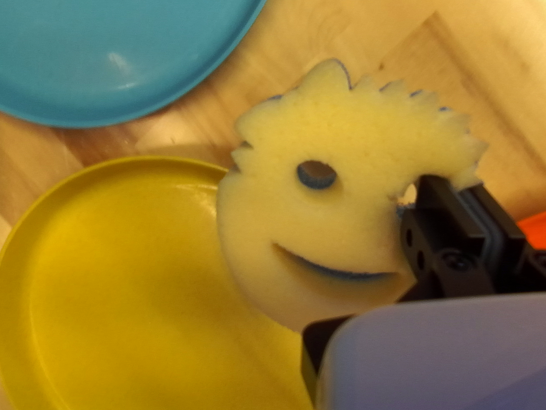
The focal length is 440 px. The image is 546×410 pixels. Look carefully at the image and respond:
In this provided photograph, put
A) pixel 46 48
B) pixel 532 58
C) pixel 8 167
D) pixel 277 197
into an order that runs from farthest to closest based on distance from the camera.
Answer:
pixel 8 167, pixel 46 48, pixel 532 58, pixel 277 197

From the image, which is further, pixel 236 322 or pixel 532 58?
pixel 236 322

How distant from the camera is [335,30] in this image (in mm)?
240

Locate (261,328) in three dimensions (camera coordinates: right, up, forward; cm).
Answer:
(-0.7, -8.1, 28.6)

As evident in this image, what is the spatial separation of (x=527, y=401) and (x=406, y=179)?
0.092 m

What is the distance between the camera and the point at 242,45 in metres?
0.248

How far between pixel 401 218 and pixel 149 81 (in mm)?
174

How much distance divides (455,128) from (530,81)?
0.128 m

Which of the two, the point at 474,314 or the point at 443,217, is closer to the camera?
the point at 474,314

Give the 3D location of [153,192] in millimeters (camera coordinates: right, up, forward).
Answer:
(-75, 8, 274)

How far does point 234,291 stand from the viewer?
0.929 ft

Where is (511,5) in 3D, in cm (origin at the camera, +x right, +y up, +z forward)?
(12.2, 10.1, 22.4)

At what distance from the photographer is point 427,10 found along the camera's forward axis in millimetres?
230

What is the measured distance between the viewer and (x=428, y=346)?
7.0 cm

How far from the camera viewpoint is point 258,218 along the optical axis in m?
0.159

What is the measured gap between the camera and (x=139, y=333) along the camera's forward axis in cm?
30.1

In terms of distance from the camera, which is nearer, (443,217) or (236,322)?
(443,217)

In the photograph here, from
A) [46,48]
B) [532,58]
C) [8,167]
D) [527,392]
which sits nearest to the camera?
[527,392]

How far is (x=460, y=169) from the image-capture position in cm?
14.2

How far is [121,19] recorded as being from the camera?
25.0 centimetres

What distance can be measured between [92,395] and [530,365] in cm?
32.6

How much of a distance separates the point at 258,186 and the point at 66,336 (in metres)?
0.233

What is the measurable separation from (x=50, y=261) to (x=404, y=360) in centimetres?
28.6
